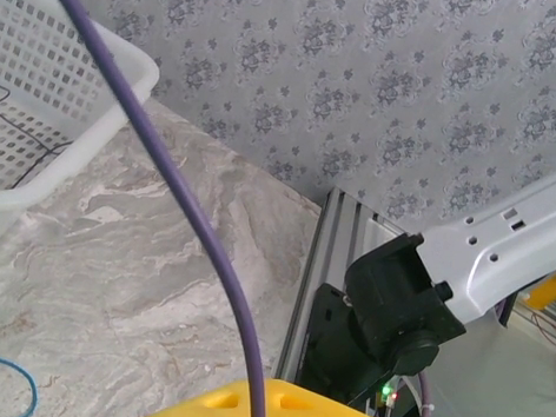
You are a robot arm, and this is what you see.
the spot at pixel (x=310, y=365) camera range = 16.3 in
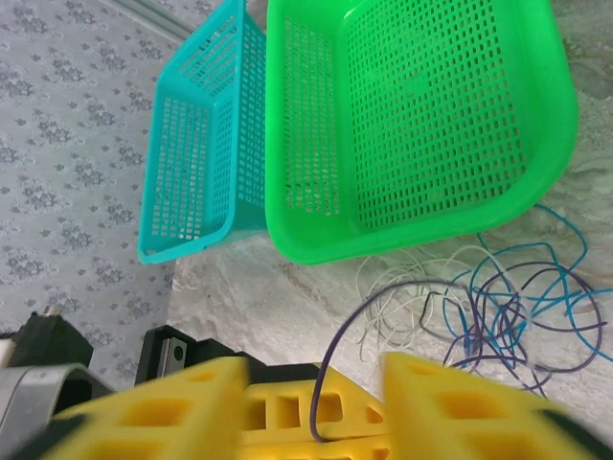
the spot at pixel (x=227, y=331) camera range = 21.9 in
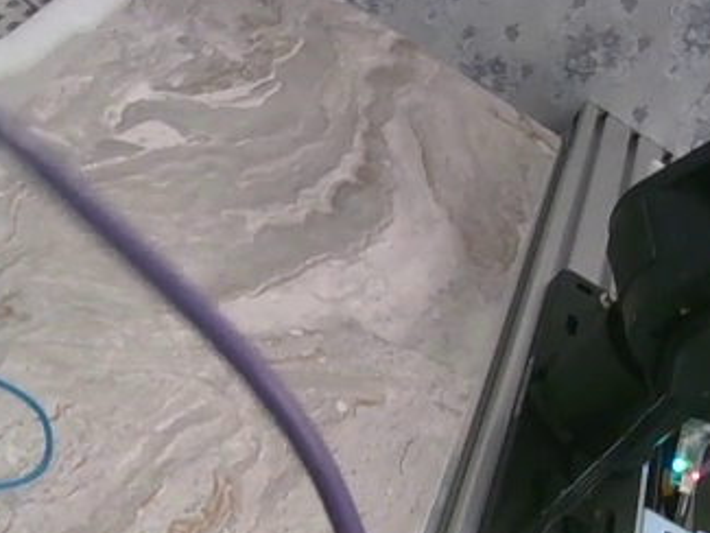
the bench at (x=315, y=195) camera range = 18.0 in
